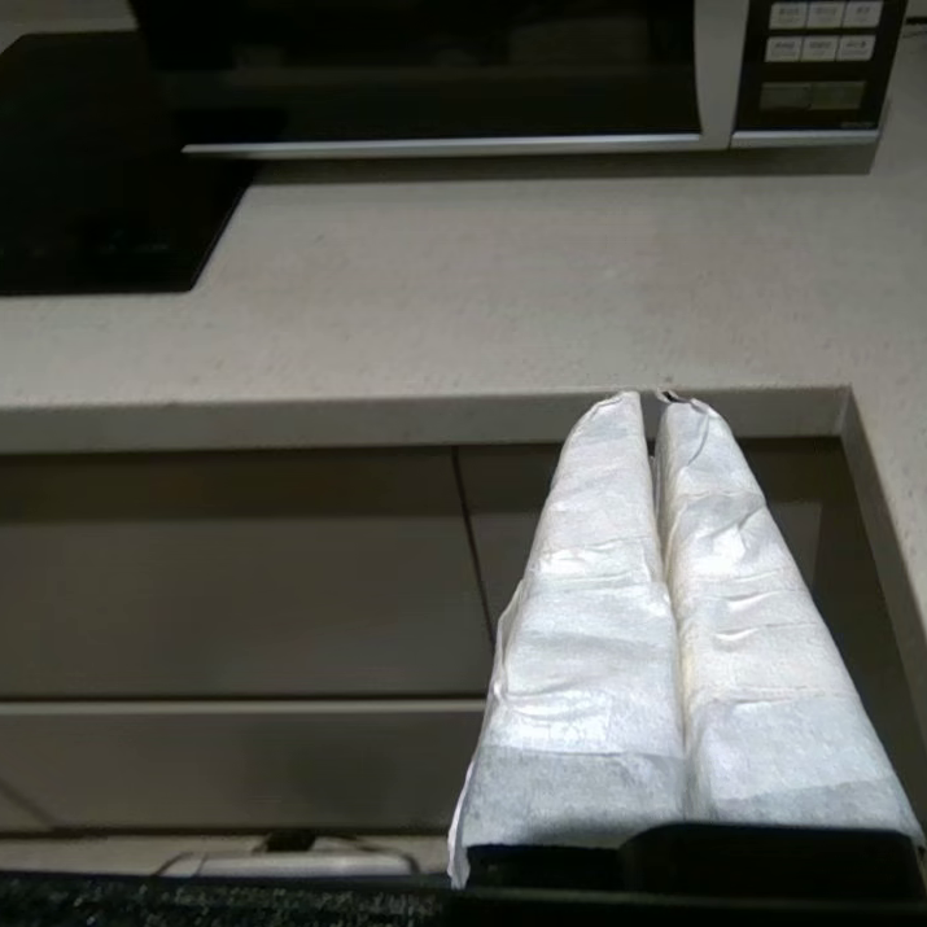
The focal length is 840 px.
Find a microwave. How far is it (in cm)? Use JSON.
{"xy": [460, 71], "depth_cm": 54.0}
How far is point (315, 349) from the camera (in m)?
0.487
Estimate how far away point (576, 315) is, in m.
0.498
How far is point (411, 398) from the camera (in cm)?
45.5
